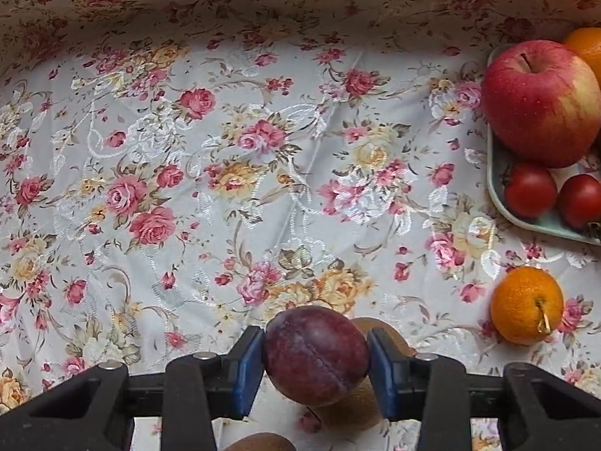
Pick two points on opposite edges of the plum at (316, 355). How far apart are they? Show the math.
Physical size ≈ 3.2 cm
Edge pixels: (316, 306), (316, 406)
Size in the image = 406 - 306 = 100 px
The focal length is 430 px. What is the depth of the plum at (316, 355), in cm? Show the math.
Distance from the camera = focal length × physical size / size in the image = 430 × 3.2 / 100 = 13.8 cm
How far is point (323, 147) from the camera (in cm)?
26.2
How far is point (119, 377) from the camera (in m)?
0.090
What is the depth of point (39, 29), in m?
0.285
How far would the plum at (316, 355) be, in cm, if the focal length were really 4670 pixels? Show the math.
Distance from the camera = focal length × physical size / size in the image = 4670 × 3.2 / 100 = 149.4 cm
